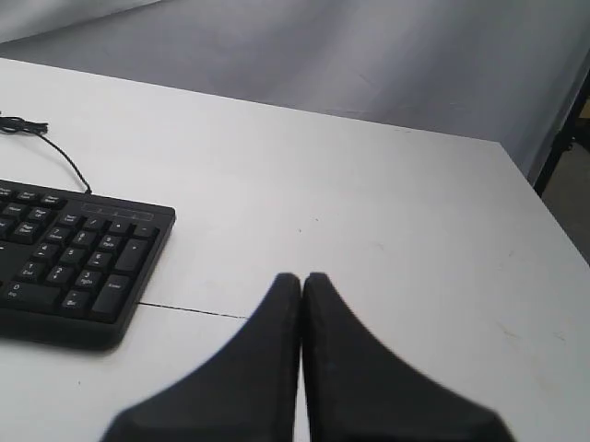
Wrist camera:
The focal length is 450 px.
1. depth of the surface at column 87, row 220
0.367 meters.
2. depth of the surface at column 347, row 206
0.488 meters.
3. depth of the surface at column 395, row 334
0.351 meters.
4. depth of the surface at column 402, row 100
0.943 meters.
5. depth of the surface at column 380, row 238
0.450 meters.
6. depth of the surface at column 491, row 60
0.880 meters.
